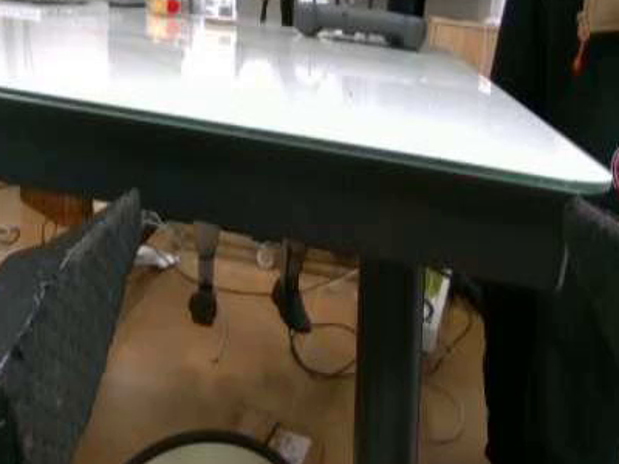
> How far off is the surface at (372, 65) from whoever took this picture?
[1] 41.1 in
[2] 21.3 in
2
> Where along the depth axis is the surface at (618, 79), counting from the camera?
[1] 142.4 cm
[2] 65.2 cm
2
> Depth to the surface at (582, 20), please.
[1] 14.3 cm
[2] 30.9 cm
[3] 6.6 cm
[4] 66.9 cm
4
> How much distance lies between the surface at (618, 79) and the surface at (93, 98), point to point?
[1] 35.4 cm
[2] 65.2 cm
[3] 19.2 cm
2
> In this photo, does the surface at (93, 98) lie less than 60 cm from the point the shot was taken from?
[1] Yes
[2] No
1
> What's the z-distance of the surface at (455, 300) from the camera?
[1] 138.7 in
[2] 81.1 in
2
